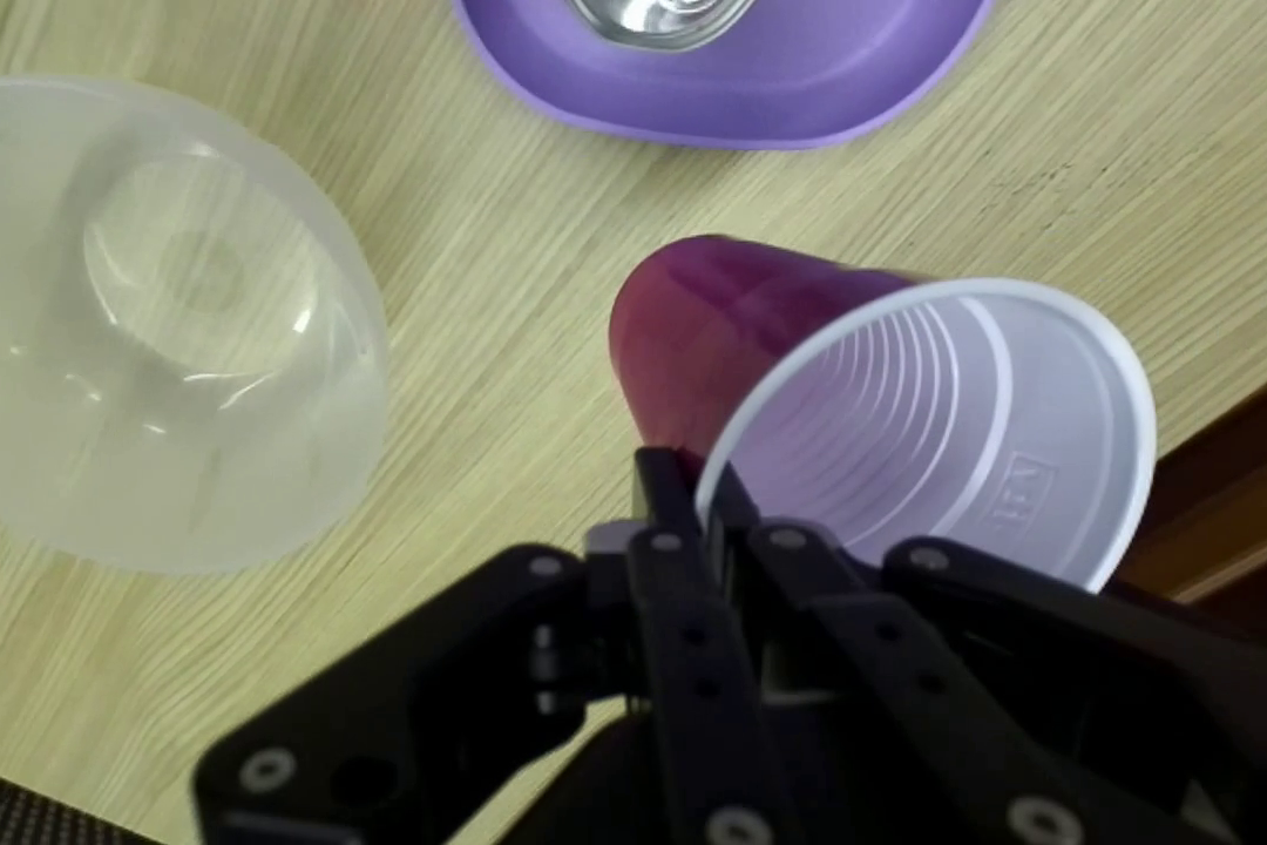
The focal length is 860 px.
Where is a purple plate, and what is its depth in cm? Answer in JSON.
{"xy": [822, 66], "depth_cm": 31.5}
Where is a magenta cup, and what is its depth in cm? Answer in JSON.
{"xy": [916, 409], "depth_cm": 20.7}
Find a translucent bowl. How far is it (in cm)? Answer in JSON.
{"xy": [102, 289], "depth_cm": 38.4}
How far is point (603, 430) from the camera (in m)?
0.410
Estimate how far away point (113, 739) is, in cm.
56.8
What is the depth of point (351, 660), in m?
0.102
